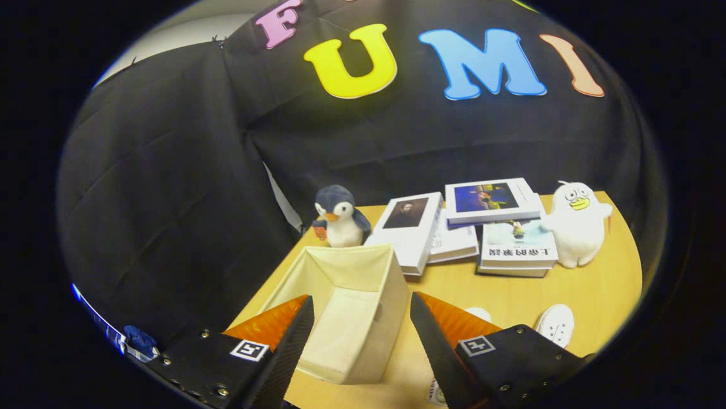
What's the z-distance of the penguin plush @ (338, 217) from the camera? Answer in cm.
54 cm

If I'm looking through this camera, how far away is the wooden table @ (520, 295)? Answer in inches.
12 in

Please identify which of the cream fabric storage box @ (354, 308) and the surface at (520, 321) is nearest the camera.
the surface at (520, 321)

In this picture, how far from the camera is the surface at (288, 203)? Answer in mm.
1242 mm

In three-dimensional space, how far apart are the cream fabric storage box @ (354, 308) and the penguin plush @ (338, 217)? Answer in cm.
27 cm

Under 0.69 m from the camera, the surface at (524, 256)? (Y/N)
Y

